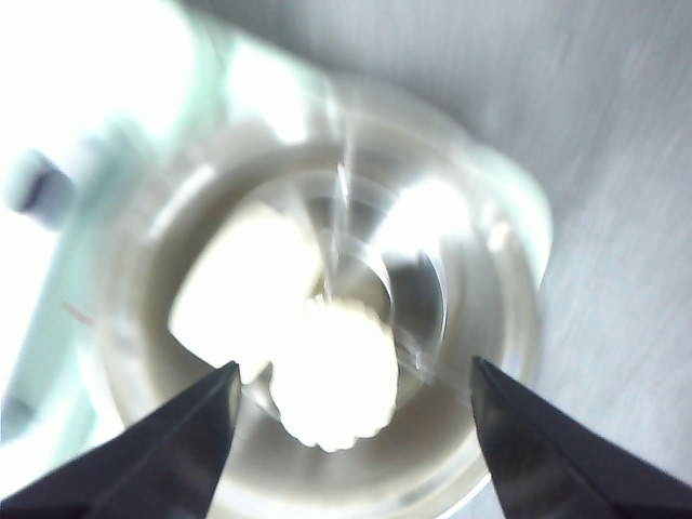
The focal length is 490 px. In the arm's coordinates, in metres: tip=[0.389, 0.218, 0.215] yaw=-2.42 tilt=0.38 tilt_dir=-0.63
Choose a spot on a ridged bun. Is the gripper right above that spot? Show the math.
Ridged bun: at (332, 377)
Spot straight below the gripper: (370, 333)
Error right in the picture ≈ -0.015 m
Error up in the picture ≈ -0.017 m
Picture right, in the arm's axes = (cos(yaw), sin(yaw)) = (cos(-2.42), sin(-2.42)) = (-0.751, -0.661)
Picture up, in the arm's axes = (-sin(yaw), cos(yaw)) = (0.661, -0.751)
Move = error right · picture right + error up · picture up = -0.015 · (-0.751, -0.661) + (-0.017) · (0.661, -0.751) = (0.000, 0.023) m
Goal = tip + move = (0.389, 0.218) + (0.000, 0.023) = (0.389, 0.241) m
Length of the move = √(0.000² + 0.023²) = 0.023 m
Lined up (within 0.02 m)? 0.023 ≥ 0.02, so no
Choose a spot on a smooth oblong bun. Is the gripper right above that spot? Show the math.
Smooth oblong bun: at (243, 287)
Spot straight below the gripper: (370, 333)
Error right in the picture ≈ -0.046 m
Error up in the picture ≈ 0.019 m
Picture right, in the arm's axes = (cos(yaw), sin(yaw)) = (cos(-2.42), sin(-2.42)) = (-0.751, -0.661)
Picture up, in the arm's axes = (-sin(yaw), cos(yaw)) = (0.661, -0.751)
Move = error right · picture right + error up · picture up = -0.046 · (-0.751, -0.661) + 0.019 · (0.661, -0.751) = (0.047, 0.016) m
Goal = tip + move = (0.389, 0.218) + (0.047, 0.016) = (0.436, 0.234) m
Length of the move = √(0.047² + 0.016²) = 0.050 m
Lined up (within 0.02 m)? 0.050 ≥ 0.02, so no
